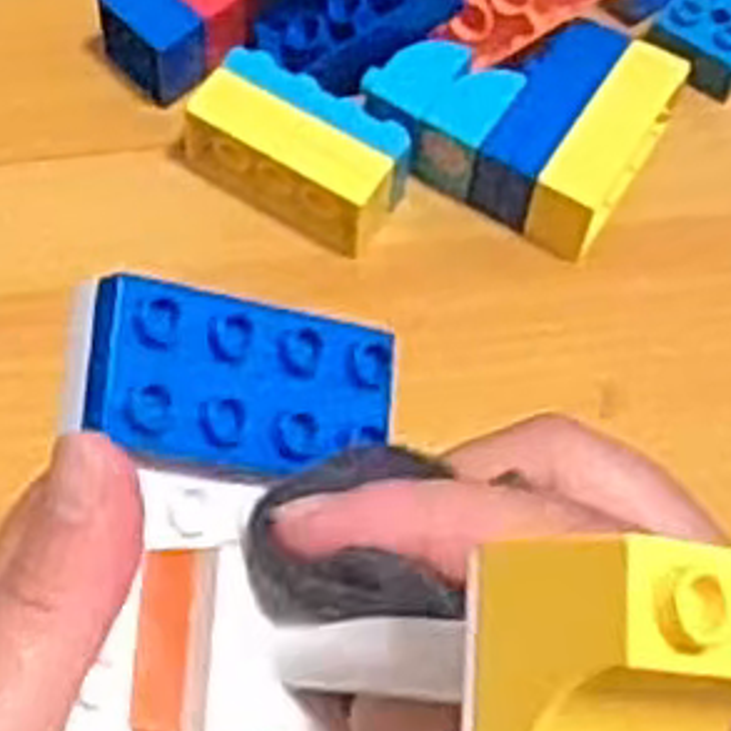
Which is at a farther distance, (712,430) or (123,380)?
(712,430)

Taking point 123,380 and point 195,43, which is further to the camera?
point 195,43

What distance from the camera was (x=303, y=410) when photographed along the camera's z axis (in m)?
0.308

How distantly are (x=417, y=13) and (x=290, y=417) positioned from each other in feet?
0.740

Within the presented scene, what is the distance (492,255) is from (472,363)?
0.037 metres

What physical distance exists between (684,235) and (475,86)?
0.261 feet

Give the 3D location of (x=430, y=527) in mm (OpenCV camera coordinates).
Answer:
(10, 26, 268)

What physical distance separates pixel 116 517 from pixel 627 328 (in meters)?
0.252

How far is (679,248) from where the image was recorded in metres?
0.506

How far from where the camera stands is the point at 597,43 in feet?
1.654

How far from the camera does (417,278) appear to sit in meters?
0.496

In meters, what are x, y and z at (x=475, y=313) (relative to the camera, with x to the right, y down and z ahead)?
(0.033, -0.016, 0.493)

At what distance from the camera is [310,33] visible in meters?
0.513

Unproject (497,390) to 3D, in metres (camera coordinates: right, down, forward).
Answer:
(0.038, 0.007, 0.481)

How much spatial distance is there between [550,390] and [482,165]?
0.071m

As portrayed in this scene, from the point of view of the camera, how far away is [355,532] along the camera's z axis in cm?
26.7

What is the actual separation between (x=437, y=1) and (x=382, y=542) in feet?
0.881

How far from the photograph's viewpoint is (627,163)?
505 mm

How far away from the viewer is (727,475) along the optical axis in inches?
18.92

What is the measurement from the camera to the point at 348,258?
495mm

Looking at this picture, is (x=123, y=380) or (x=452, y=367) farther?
(x=452, y=367)
